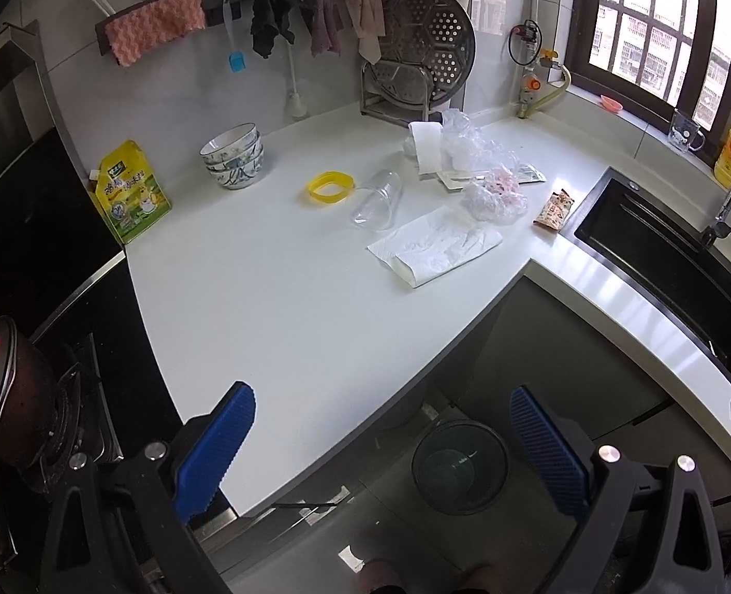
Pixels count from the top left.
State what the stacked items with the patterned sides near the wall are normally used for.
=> Holding and serving food
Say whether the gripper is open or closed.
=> Open
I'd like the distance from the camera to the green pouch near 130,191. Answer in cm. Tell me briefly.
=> Roughly 46.5 cm.
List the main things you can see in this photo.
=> A white countertop holds stacked bowls, a yellow and green pouch, a yellow ring, a clear plastic cup, paper towels, plastic bags and a small packet, with a black sink, a stove and a bucket nearby.
